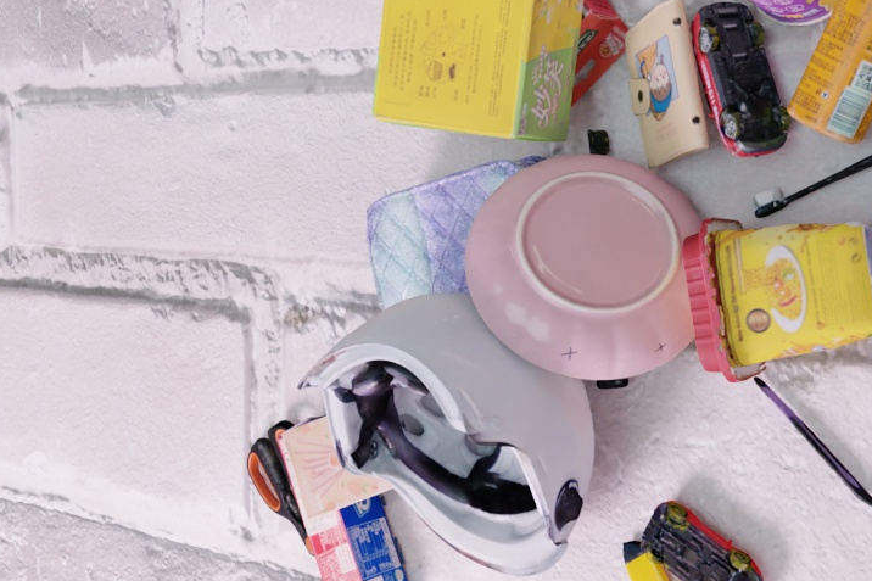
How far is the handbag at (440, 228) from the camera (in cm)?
95.8
